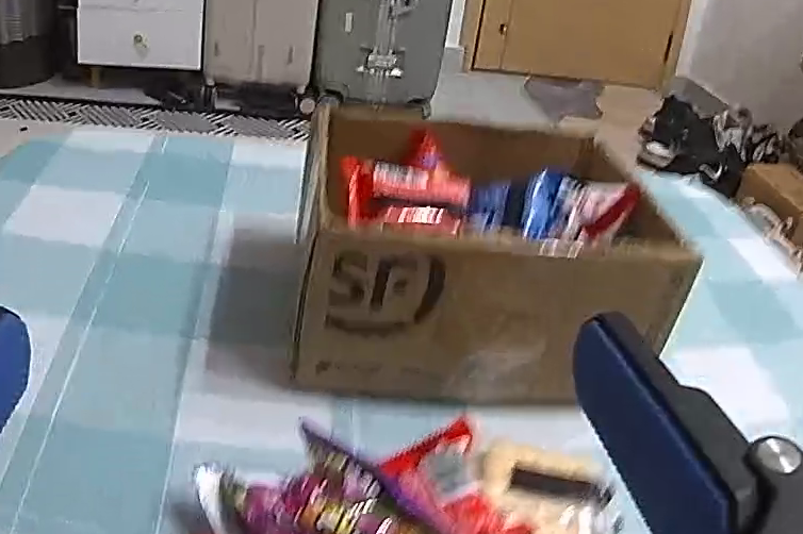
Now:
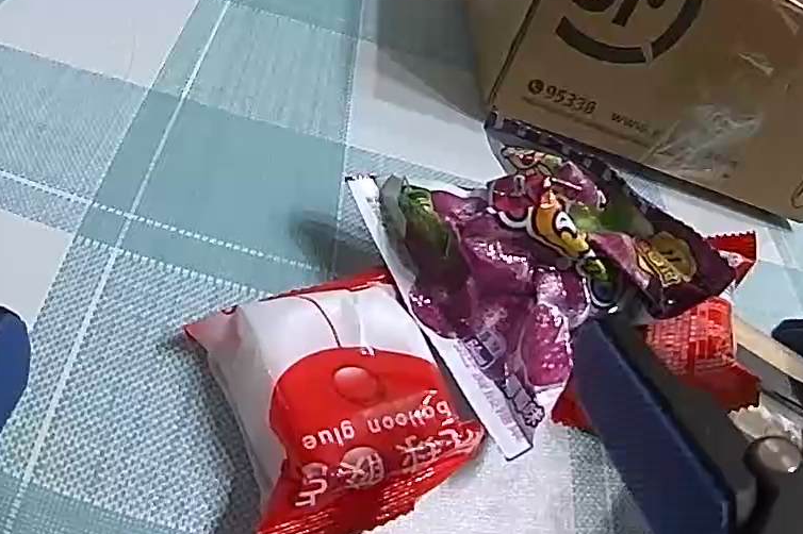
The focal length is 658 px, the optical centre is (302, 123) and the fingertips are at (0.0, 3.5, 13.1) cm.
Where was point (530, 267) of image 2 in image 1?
out of view
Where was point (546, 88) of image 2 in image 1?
[333, 365]
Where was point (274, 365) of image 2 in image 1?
out of view
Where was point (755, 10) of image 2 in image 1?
[498, 268]
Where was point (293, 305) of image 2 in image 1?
out of view
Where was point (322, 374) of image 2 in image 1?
out of view
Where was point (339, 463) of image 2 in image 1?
out of view
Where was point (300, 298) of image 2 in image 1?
out of view
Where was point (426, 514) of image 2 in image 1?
out of view
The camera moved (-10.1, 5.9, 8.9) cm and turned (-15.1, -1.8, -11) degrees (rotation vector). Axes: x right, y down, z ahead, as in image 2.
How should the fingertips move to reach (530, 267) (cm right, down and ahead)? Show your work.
Match in image 1: out of view, so can't triangulate
Depth ≈ 18.0 cm
Right of the camera ≈ 6.6 cm
Down from the camera ≈ 4.2 cm
Offset = (right, down, depth) - fingertips = (6.6, 4.2, 18.0) - (0.0, 3.5, 13.1) = (6.6, 0.7, 4.9) cm
Would closing now pinch that exact spot? no
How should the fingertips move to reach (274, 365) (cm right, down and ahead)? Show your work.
Match in image 1: out of view, so can't triangulate
Depth ≈ 15.7 cm
Right of the camera ≈ -0.7 cm
Down from the camera ≈ 6.1 cm
Offset = (right, down, depth) - fingertips = (-0.7, 6.1, 15.7) - (0.0, 3.5, 13.1) = (-0.7, 2.6, 2.6) cm
Would closing now pinch that exact spot? no
